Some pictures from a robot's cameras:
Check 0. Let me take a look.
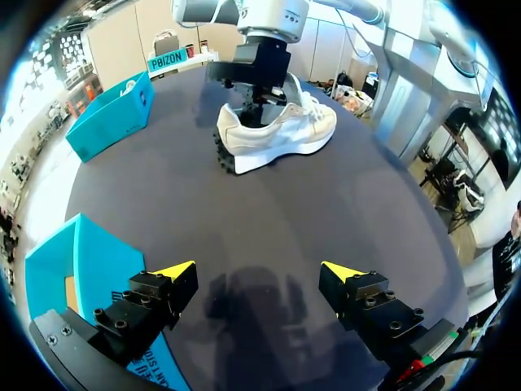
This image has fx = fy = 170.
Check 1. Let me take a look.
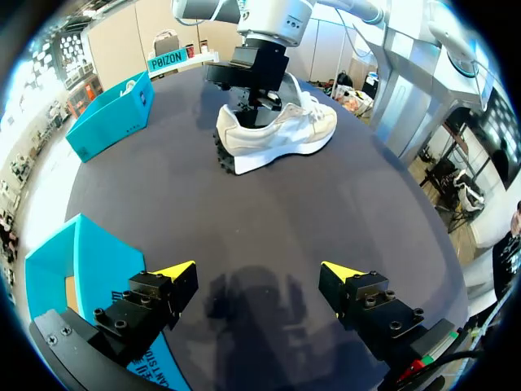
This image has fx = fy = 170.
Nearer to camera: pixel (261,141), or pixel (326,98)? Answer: Pixel (261,141)
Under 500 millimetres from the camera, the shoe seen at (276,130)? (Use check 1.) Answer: Yes
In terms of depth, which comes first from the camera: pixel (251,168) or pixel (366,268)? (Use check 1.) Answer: Pixel (366,268)
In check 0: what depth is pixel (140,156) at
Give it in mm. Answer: 355 millimetres
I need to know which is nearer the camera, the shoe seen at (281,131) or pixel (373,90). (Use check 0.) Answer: The shoe seen at (281,131)
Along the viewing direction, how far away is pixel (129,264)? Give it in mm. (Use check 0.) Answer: 184 millimetres
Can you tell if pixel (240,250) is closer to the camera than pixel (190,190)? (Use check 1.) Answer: Yes
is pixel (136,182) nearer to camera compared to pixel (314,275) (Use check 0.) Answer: No
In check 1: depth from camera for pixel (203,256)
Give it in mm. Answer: 237 millimetres
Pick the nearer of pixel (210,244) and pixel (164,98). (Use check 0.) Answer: Pixel (210,244)
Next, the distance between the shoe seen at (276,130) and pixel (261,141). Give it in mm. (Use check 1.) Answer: 32 millimetres
